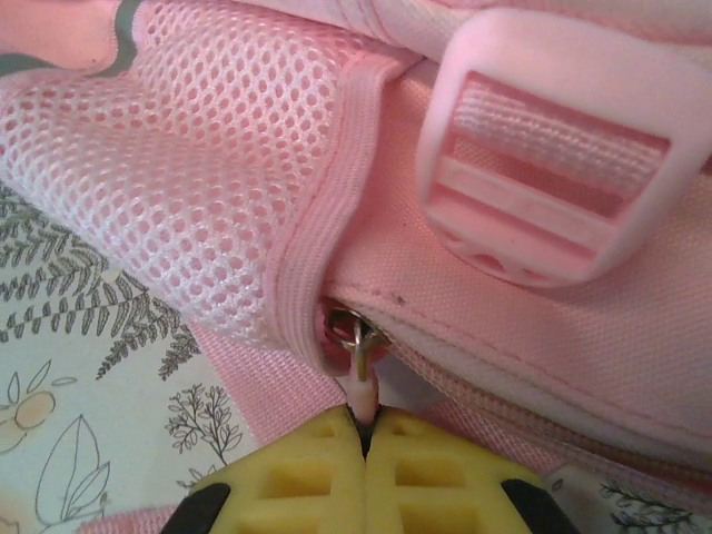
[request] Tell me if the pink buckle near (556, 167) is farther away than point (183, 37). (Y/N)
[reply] N
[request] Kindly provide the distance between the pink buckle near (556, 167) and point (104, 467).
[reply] I get 0.119 metres.
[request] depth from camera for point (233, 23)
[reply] Its depth is about 0.087 metres.
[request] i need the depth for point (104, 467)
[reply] Approximately 0.106 metres.
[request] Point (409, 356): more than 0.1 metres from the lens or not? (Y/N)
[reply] N
